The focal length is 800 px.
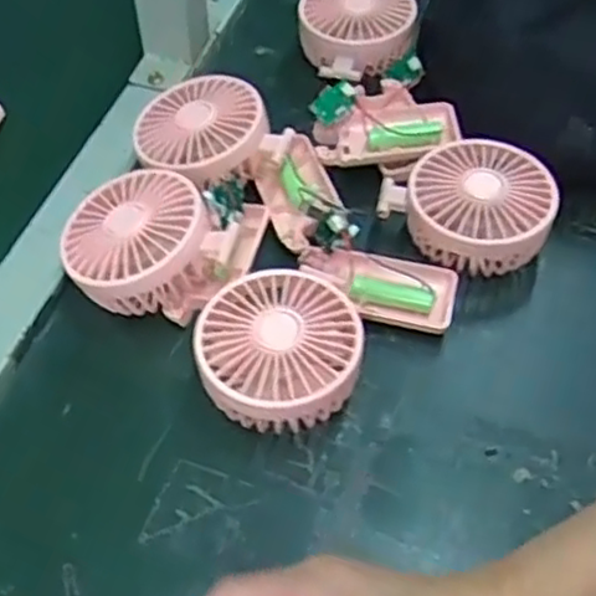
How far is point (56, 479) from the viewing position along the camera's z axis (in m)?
0.424

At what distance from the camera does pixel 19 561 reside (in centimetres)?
39.7

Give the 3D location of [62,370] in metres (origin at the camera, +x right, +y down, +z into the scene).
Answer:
(-0.135, 0.041, 0.458)

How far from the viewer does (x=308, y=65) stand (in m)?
0.631

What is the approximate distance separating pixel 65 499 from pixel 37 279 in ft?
0.482

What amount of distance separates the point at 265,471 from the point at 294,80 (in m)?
0.334

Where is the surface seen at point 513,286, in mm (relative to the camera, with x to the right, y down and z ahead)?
(133, -8, 498)

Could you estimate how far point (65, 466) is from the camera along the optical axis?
430 millimetres

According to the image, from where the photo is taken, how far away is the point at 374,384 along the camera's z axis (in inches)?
17.68

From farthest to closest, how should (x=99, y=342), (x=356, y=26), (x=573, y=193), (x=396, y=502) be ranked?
(x=356, y=26) → (x=573, y=193) → (x=99, y=342) → (x=396, y=502)

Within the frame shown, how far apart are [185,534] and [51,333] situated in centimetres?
14.8

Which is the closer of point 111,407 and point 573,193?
point 111,407

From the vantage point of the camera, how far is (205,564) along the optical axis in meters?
0.392

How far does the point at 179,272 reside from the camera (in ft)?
1.493

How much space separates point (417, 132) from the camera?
542 mm

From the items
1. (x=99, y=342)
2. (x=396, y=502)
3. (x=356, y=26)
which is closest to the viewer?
(x=396, y=502)

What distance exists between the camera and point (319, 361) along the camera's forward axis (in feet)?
1.352

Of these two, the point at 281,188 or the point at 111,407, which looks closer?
the point at 111,407

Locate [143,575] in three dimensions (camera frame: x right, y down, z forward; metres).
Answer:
(-0.075, 0.134, 0.390)

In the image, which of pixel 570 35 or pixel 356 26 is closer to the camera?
pixel 570 35

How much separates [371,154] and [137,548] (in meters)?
0.287

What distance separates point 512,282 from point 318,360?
155mm

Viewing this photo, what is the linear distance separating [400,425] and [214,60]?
14.05 inches
